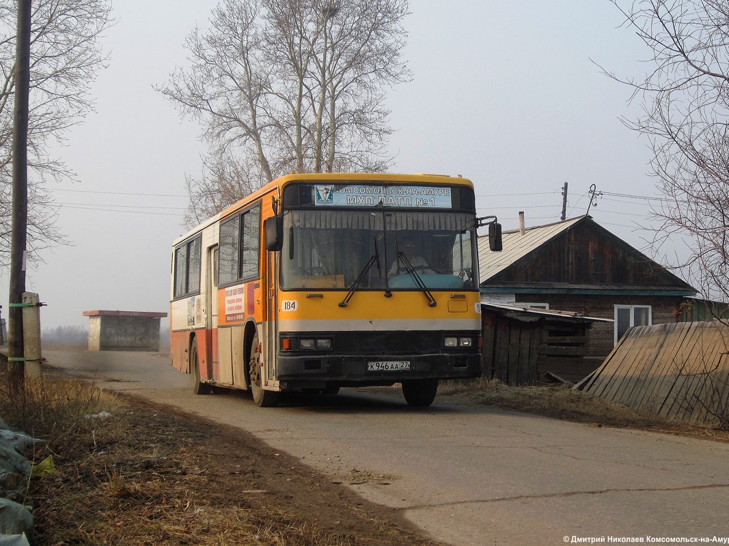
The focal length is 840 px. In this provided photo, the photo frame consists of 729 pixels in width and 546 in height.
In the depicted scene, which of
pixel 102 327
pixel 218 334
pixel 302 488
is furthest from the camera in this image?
pixel 102 327

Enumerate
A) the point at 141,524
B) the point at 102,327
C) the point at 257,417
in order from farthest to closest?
the point at 102,327 > the point at 257,417 > the point at 141,524

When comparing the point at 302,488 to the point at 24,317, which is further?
the point at 24,317

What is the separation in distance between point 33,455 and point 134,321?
46.7m

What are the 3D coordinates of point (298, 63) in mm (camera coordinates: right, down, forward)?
(-2853, -9015, 35994)

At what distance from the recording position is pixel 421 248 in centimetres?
1126

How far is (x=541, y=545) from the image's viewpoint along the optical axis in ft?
15.8

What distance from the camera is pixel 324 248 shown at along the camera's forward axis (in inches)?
433

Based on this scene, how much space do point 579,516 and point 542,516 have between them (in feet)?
0.76

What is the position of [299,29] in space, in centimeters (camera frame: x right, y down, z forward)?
(-278, -1045, 3587)

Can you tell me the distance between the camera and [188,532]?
4958 mm

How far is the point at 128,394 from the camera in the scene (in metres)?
14.8

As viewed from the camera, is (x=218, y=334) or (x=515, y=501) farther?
(x=218, y=334)

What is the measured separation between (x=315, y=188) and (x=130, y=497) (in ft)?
20.2

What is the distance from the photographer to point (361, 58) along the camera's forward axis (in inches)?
1414

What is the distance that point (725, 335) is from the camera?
37.0ft

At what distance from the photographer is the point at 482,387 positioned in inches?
651

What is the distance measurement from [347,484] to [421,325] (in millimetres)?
4740

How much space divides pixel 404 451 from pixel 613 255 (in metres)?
27.1

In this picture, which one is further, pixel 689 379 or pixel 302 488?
pixel 689 379

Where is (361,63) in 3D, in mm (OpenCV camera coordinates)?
(-147, -8999, 35909)

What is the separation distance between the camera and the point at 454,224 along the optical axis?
11420 mm

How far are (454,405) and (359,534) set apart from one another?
28.3ft
